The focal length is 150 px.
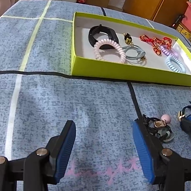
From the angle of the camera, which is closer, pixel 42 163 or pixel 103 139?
pixel 42 163

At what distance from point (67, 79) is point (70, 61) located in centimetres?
3.8

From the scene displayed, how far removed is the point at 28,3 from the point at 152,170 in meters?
0.428

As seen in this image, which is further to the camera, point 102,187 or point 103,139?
point 103,139

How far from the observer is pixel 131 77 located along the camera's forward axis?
212 mm

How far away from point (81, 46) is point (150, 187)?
0.232 metres

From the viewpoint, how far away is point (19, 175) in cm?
6.7

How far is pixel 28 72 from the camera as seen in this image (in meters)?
0.180

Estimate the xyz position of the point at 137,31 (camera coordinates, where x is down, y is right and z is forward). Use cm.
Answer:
(-14.8, 9.6, 30.7)

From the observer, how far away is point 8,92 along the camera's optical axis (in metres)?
0.154

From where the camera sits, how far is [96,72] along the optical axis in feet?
0.642

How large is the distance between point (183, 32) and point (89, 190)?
1228 mm

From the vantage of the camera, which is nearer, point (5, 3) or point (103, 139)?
point (103, 139)

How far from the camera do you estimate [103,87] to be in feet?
0.652

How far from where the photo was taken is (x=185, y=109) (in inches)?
8.55

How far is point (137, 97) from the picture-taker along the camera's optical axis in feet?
0.669

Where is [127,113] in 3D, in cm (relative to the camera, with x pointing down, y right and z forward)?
(2.3, 4.0, 18.5)

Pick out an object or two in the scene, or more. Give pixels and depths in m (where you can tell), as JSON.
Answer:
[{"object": "black band", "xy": [103, 33]}, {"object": "pink bead", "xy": [166, 118], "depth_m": 0.181}, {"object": "lime-green box", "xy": [129, 74], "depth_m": 0.205}]
